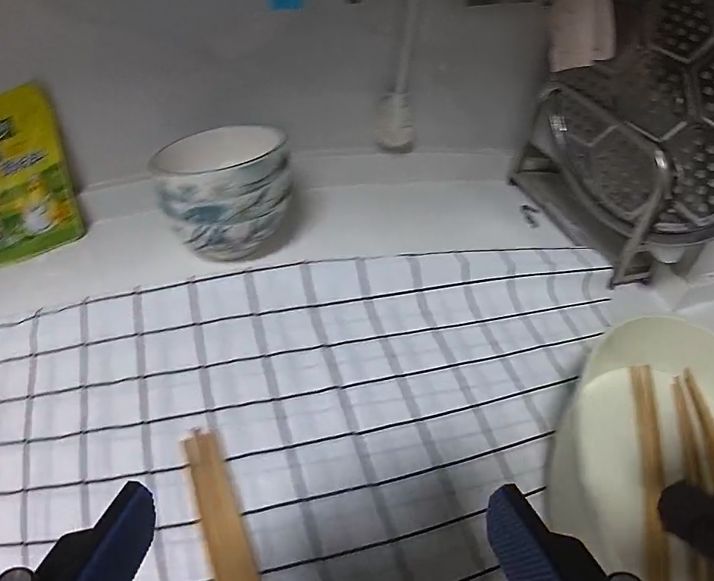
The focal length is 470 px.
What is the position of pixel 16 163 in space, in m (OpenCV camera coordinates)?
(-0.328, -0.141, 0.356)

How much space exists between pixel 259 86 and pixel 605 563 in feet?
1.577

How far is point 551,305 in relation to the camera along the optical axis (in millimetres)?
426

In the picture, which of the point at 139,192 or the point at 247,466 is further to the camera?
the point at 139,192

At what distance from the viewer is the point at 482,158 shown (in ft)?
1.905

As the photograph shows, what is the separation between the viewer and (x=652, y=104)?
0.388 metres

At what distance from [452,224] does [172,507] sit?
0.400m

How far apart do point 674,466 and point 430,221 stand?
347 millimetres

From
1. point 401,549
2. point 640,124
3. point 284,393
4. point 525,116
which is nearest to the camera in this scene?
point 401,549

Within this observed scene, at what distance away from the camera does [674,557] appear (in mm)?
226

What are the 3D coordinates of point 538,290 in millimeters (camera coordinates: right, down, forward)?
(176, -4, 429)

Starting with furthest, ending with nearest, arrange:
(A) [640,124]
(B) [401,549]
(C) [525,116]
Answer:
(C) [525,116], (A) [640,124], (B) [401,549]

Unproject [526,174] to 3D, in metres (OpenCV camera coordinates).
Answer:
(0.230, -0.162, 0.593)

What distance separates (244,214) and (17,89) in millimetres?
270

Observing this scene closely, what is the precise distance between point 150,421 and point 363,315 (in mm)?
186

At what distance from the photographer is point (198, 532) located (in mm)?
236

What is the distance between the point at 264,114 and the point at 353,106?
9.8 centimetres

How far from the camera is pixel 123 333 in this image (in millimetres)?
330

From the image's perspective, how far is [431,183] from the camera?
1.877 feet

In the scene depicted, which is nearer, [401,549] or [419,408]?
[401,549]

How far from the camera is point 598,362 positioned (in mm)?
312

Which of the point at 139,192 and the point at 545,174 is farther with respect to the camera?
the point at 545,174

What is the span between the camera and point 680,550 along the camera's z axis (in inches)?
9.07
